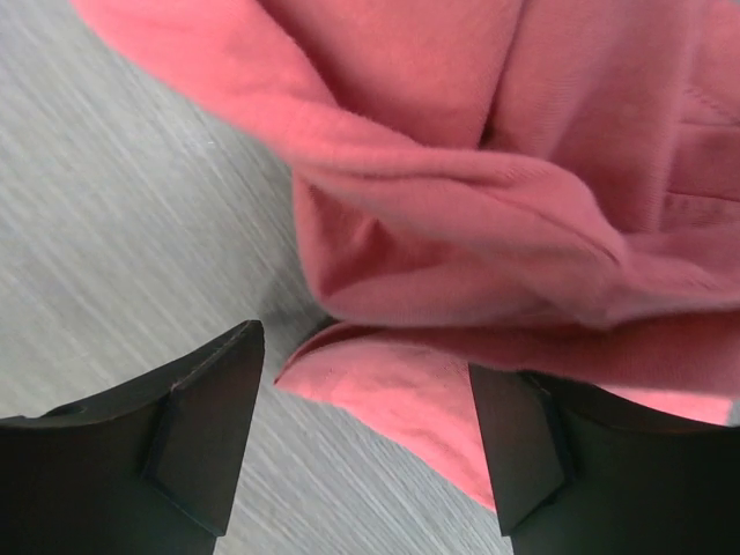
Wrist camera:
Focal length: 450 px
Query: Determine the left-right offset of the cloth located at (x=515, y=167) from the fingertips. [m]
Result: Right 0.028 meters
